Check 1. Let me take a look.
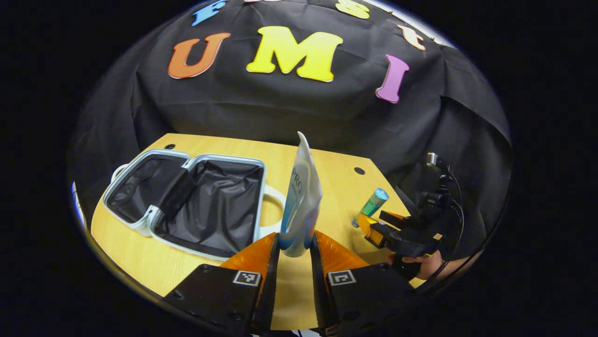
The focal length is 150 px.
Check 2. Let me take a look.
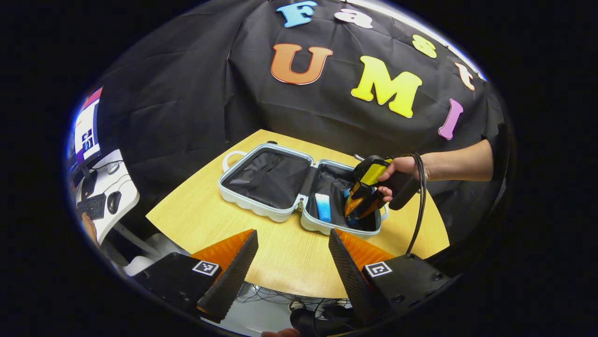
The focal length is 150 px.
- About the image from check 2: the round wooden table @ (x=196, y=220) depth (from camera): 31 cm
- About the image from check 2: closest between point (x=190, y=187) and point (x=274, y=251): point (x=274, y=251)
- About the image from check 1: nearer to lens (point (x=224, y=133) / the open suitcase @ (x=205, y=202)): the open suitcase @ (x=205, y=202)
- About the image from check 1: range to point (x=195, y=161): 36 cm
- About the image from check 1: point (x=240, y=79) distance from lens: 46 cm
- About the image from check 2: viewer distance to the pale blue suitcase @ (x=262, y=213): 36 cm
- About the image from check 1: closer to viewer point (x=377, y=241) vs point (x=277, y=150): point (x=377, y=241)
